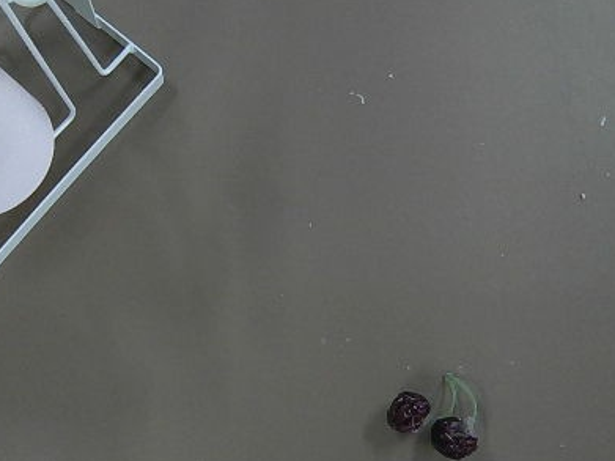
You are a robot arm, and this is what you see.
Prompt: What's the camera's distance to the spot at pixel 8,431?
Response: approximately 41.5 cm

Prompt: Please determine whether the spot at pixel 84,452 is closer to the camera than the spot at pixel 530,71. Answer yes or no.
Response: yes

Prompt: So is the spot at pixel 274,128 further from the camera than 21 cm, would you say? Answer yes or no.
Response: yes

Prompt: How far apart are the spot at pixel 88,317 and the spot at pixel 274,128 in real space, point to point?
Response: approximately 16.6 cm

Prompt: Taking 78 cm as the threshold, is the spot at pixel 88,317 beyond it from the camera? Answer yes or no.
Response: no

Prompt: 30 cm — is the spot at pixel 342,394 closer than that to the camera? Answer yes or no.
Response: no

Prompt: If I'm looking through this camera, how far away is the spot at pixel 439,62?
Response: approximately 49.7 cm

